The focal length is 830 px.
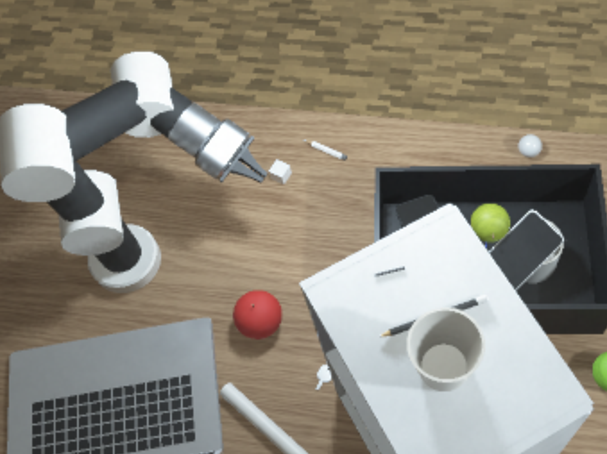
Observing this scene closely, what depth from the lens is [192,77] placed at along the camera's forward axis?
2582 mm

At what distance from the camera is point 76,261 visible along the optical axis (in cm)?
153.2

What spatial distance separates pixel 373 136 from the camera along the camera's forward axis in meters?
1.57

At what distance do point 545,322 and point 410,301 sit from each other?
1.594ft

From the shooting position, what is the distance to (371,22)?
2.60 meters

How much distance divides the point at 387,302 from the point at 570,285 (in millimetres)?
598

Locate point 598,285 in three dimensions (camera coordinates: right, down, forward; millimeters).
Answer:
(490, 97, 1336)

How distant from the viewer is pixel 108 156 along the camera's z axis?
162.7cm

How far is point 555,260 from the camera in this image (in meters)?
1.33

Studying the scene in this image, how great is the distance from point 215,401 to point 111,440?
0.574 ft

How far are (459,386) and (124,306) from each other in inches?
30.92

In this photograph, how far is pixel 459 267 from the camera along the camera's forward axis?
3.020 ft

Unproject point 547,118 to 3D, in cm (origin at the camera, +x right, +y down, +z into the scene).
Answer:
(71.1, -31.7, 236.1)

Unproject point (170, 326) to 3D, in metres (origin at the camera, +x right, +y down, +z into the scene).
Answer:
(-0.225, 0.170, 1.439)

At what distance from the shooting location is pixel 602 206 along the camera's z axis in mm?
1318

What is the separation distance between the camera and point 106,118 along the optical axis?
1.25 metres
